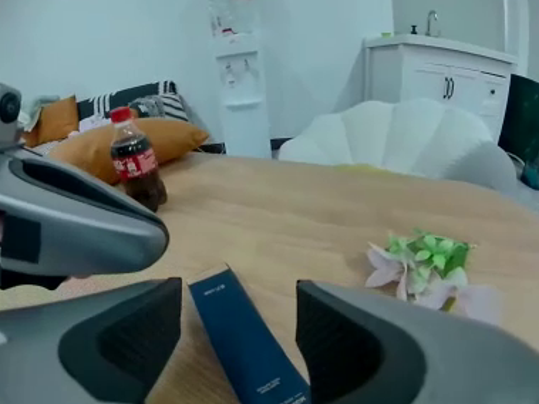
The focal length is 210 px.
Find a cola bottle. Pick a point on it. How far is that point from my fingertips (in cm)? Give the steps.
Where the fingertips would meet: at (226, 277), depth: about 10.7 cm
Cola bottle: at (134, 158), depth: about 26.8 cm
Forward = object depth - fingertip depth = 26.8 - 10.7 = 16.1 cm
Right of the fingertips: about -13.3 cm
Down from the fingertips: about -7.6 cm
Total distance = sqrt(forward^2 + right^2 + down^2) = sqrt(16.1^2 + (-13.3)^2 + (-7.6)^2) = 22.2 cm
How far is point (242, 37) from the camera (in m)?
1.079
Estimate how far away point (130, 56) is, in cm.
145.9
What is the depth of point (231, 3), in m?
1.017
